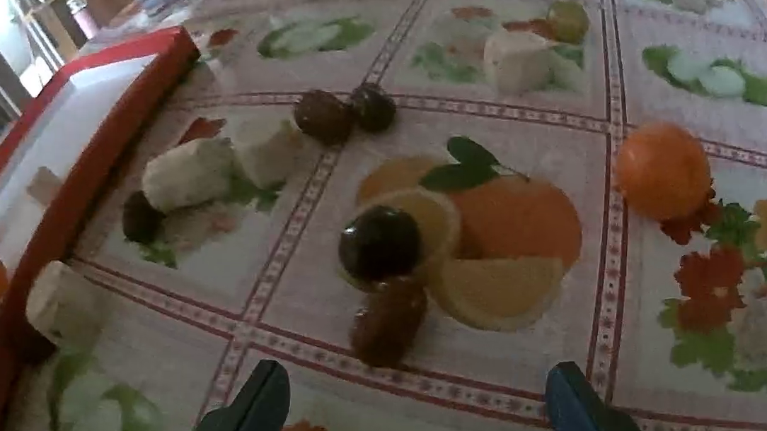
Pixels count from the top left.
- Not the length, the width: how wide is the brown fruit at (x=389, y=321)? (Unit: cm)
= 2
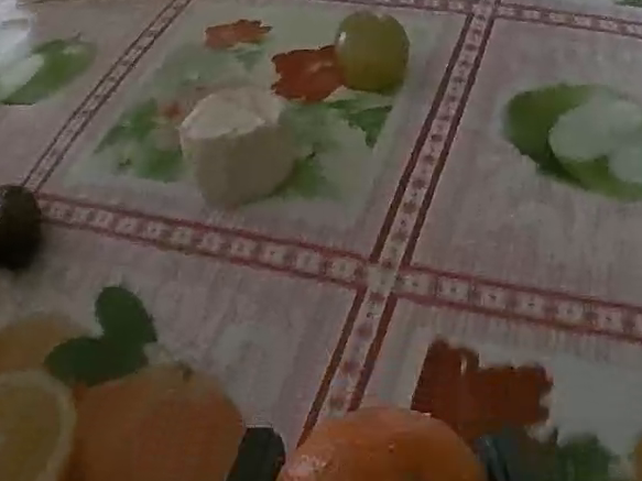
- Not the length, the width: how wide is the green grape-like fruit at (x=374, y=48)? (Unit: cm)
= 2
